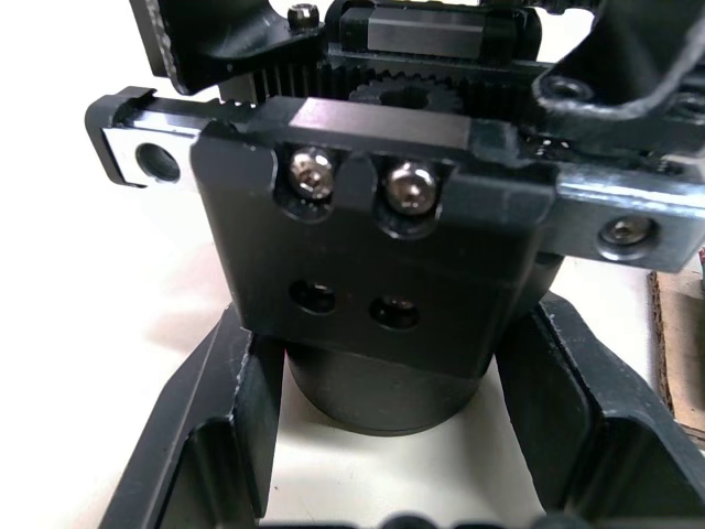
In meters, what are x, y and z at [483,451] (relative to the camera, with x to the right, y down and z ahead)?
(0.026, 0.038, 0.087)

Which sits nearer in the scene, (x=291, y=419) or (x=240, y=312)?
(x=240, y=312)

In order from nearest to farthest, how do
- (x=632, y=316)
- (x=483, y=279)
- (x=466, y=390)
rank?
(x=483, y=279), (x=466, y=390), (x=632, y=316)

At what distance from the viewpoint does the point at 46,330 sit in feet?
0.34

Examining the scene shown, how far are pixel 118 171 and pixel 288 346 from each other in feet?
0.13

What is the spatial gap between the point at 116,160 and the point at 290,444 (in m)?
0.06

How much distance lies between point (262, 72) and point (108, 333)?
7.6 centimetres

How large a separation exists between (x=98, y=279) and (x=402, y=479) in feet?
0.30

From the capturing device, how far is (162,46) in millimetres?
53

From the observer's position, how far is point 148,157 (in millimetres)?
62

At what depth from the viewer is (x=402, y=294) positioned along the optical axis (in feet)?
0.17

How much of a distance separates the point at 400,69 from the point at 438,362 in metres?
0.04

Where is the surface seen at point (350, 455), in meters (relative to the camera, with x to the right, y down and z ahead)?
(0.000, 0.038, 0.086)

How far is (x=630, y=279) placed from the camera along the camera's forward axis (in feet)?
0.40

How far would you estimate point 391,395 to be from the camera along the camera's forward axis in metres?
0.07

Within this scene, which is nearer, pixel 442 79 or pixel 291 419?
pixel 442 79

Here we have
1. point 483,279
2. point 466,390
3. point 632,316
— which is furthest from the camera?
point 632,316

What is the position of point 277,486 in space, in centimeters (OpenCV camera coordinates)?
(-1.4, 4.3, 8.2)

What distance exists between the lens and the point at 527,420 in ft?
0.23

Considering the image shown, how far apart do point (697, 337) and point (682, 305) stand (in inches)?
0.41

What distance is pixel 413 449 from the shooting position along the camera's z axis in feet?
0.29

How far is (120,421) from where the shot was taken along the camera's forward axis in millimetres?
89

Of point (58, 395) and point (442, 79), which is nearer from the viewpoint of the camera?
point (442, 79)
